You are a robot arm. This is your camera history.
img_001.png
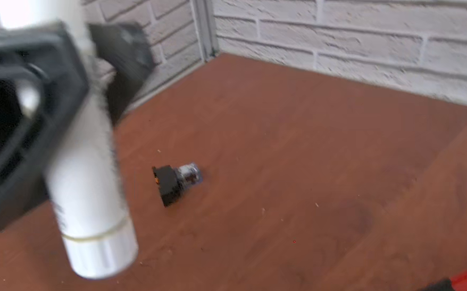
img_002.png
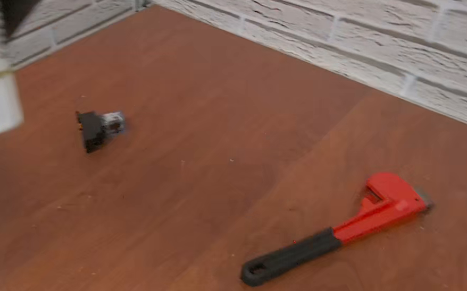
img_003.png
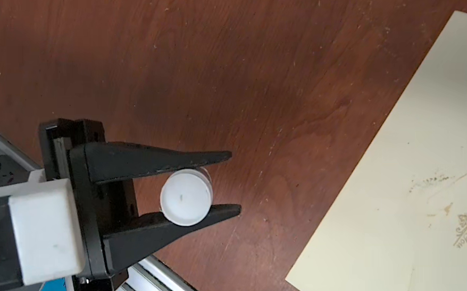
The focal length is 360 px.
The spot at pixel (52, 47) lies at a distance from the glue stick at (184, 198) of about 39.0 cm.
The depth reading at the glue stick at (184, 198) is 17.7 cm.
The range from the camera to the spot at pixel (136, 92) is 40.0 cm.
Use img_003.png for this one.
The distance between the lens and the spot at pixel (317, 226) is 31.7 cm.
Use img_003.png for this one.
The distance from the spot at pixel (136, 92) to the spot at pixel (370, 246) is 27.1 cm.
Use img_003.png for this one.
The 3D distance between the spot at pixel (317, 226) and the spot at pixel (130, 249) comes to 18.3 cm.
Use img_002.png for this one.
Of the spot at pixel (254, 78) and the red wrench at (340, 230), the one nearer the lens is the red wrench at (340, 230).
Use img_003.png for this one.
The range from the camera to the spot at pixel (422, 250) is 28.7 cm.
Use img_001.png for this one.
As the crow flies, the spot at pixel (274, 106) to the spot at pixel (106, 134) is 57.8 cm.
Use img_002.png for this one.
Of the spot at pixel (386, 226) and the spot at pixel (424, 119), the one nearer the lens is the spot at pixel (386, 226).
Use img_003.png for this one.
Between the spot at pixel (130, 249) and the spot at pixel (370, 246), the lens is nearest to the spot at pixel (130, 249).
